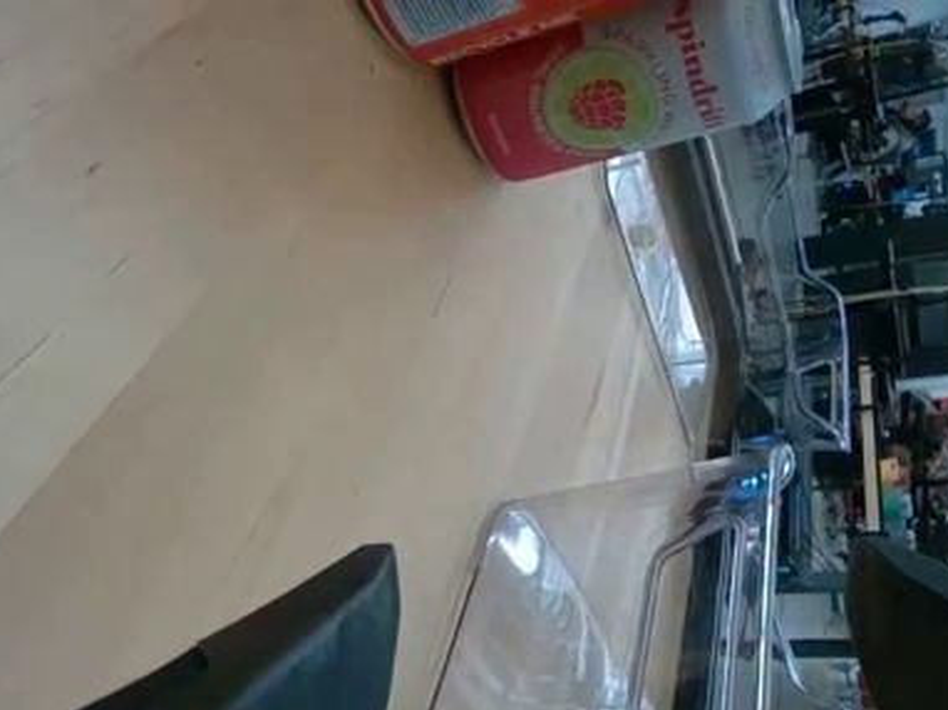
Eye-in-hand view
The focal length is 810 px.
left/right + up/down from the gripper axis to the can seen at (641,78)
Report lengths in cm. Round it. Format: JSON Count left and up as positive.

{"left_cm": -2, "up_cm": 7}

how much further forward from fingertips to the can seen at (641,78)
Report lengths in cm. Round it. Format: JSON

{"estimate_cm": 20}

